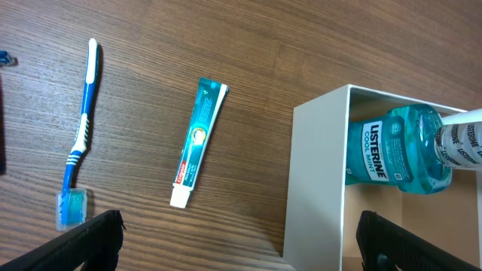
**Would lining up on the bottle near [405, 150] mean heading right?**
Yes.

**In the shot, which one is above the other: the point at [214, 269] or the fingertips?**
The fingertips.

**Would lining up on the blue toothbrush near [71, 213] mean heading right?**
No.

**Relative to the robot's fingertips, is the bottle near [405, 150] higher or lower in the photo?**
Higher.

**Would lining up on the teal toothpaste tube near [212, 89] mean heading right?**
No.

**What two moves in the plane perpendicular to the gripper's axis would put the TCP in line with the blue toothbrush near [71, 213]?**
Left by 0.155 metres and down by 0.088 metres.

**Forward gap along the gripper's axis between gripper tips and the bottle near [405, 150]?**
0.103 metres.

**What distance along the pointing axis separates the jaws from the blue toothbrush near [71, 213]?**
0.096 metres.

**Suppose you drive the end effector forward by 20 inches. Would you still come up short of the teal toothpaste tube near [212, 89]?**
No.

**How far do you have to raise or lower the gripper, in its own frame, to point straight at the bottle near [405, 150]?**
Down by 0.025 metres.

